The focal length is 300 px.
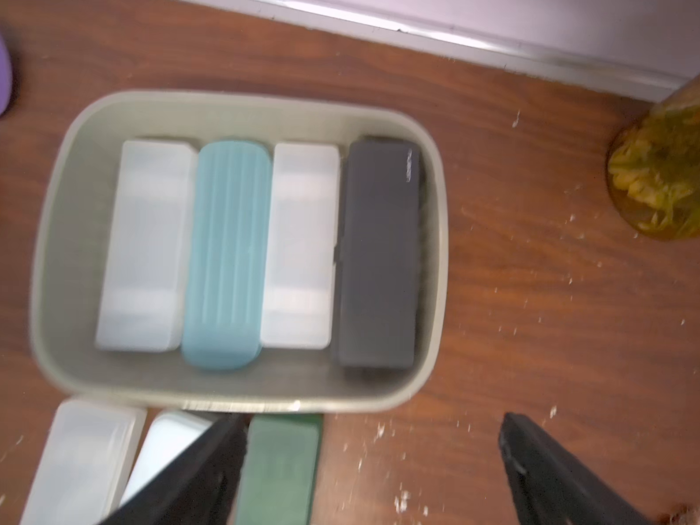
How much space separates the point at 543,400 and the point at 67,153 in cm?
53.0

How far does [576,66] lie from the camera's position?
360 mm

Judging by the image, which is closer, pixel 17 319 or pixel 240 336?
pixel 240 336

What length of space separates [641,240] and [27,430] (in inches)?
27.37

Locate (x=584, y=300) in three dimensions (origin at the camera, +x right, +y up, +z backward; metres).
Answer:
(0.268, -0.041, -0.333)

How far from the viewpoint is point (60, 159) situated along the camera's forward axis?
0.932 feet

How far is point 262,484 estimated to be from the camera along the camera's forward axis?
0.276m

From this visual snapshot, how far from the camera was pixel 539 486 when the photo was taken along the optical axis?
0.076m

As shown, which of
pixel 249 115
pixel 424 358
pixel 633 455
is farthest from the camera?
pixel 633 455

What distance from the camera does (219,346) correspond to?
0.969 ft

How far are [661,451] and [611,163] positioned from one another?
0.997 feet

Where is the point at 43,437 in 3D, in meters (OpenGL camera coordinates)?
(-0.307, -0.164, -0.304)

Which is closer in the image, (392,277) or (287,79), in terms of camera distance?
(392,277)

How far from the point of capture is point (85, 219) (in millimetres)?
301

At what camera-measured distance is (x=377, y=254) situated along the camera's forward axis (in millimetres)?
278

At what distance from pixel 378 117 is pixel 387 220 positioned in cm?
9.4

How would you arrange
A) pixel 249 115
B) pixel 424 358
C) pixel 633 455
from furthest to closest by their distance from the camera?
1. pixel 633 455
2. pixel 249 115
3. pixel 424 358

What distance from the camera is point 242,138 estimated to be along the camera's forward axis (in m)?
0.308

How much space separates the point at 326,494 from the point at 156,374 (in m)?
0.201

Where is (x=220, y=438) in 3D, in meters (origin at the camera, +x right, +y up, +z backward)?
(-0.036, -0.045, -0.083)

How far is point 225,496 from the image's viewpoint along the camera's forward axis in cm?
8.6

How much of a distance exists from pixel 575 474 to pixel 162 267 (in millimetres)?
339

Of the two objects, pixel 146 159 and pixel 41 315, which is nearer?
pixel 41 315
